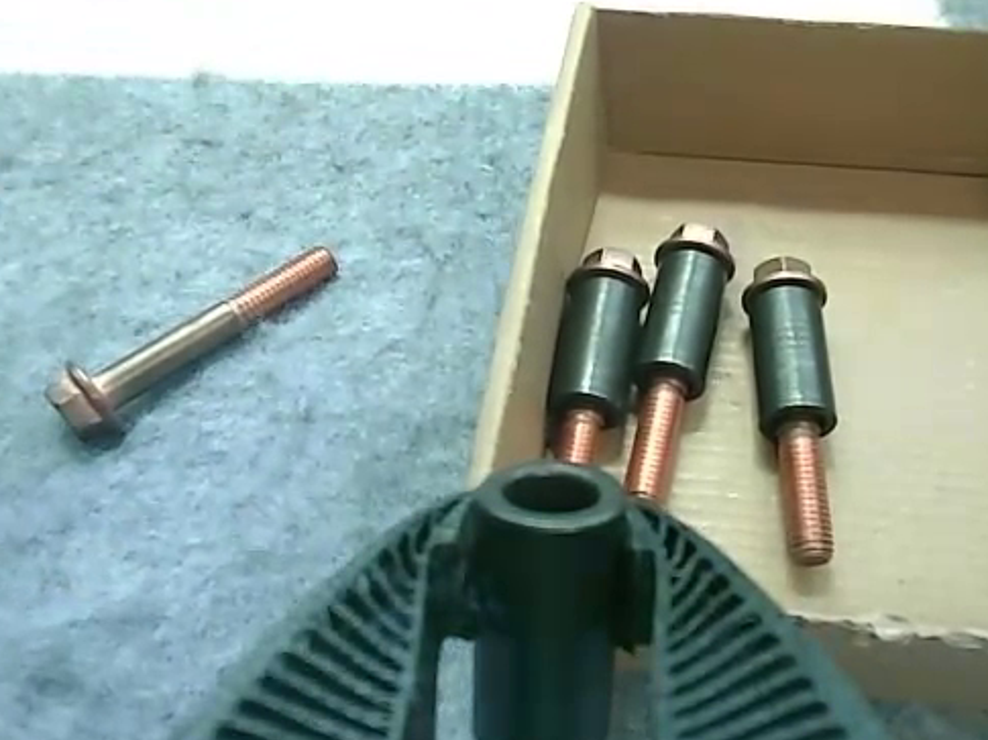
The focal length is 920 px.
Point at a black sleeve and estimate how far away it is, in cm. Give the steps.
Pixel: (538, 620)
Endpoints: (477, 621), (638, 612)
Apparent size = √((638 - 477)² + (621 - 612)²) = 161 px
Physical size ≈ 2.1 cm
Depth = focal length · physical size / apparent size = 920 · 2.1 / 161 = 12.0 cm
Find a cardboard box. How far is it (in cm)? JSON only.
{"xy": [860, 100], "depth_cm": 24.9}
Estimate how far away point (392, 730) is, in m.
0.083
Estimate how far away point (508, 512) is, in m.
0.113
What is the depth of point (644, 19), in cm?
23.6
